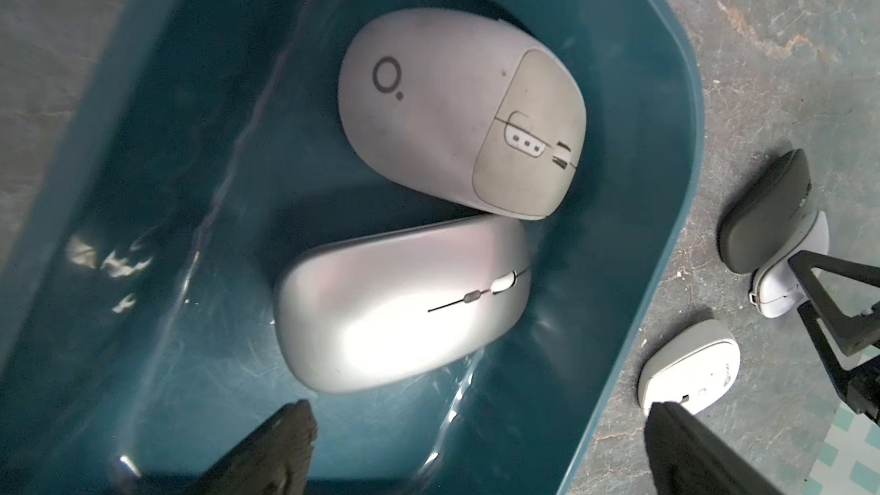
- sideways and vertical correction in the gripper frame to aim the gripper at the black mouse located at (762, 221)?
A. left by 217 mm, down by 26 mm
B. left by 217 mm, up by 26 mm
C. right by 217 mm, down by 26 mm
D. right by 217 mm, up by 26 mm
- C. right by 217 mm, down by 26 mm
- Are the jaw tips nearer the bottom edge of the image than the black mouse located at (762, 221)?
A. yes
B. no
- A. yes
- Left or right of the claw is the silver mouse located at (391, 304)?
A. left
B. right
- A. left
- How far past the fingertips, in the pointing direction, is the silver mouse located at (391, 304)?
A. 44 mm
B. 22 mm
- A. 44 mm
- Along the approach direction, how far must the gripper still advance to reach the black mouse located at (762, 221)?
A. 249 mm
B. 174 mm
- B. 174 mm
